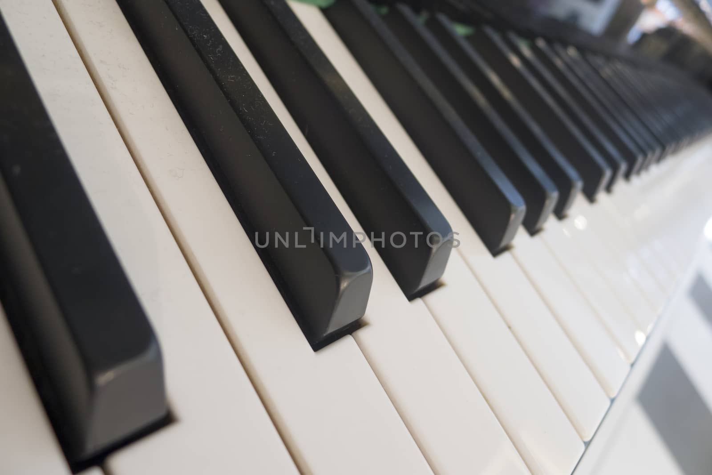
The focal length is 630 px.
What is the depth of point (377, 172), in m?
0.126
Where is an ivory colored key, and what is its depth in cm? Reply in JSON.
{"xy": [572, 312], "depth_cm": 15.8}
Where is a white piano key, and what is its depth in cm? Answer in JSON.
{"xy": [542, 339], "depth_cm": 14.3}
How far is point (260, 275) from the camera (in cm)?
10.7
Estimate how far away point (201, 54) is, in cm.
11.4
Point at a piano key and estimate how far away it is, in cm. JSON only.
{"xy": [476, 116], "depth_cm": 16.9}
